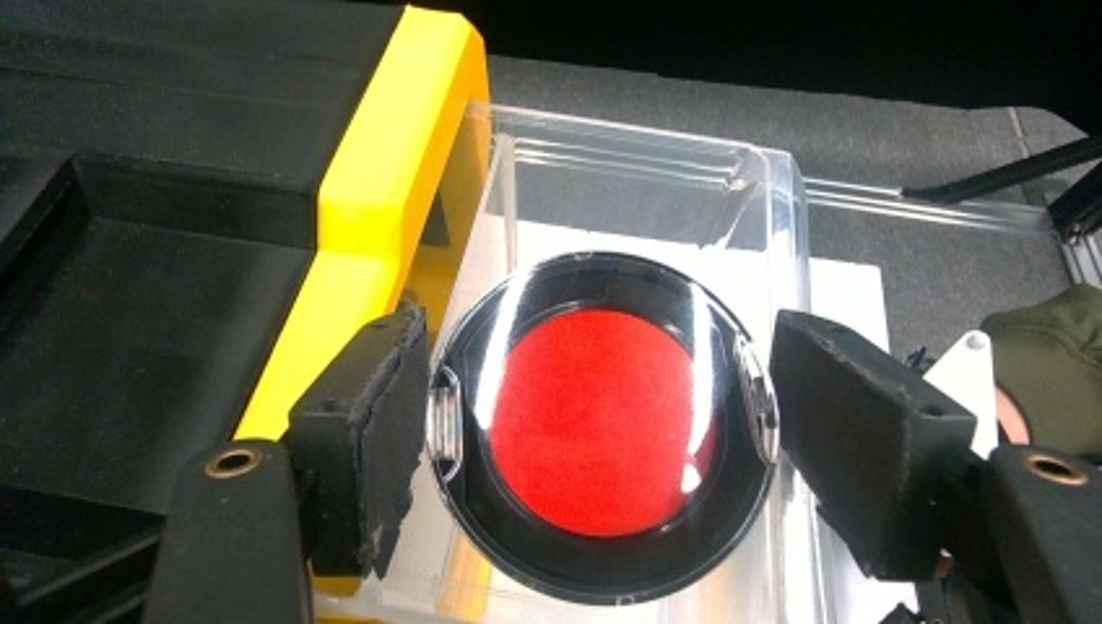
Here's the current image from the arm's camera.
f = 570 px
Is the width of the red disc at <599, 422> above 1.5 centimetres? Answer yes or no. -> yes
